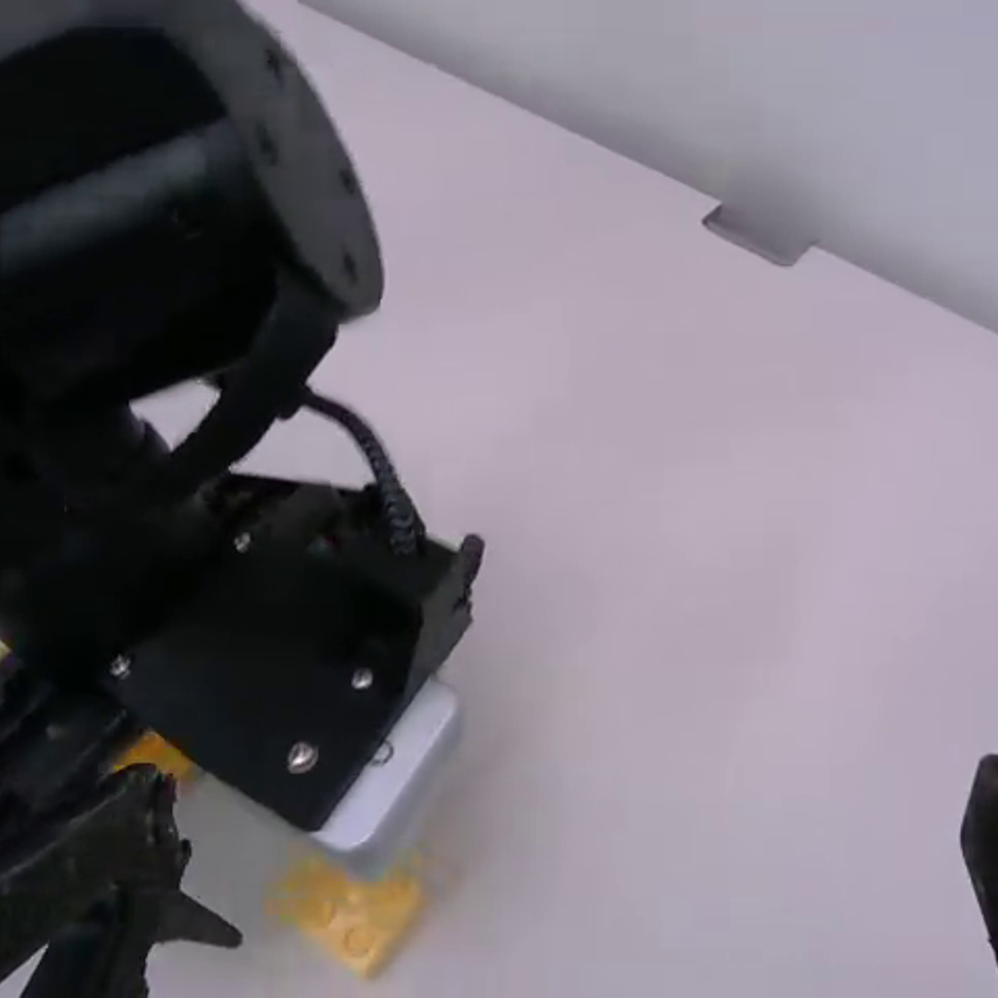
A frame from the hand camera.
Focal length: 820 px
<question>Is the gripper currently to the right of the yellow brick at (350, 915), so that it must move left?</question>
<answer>Yes</answer>
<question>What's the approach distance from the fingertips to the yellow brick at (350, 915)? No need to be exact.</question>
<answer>5 in</answer>
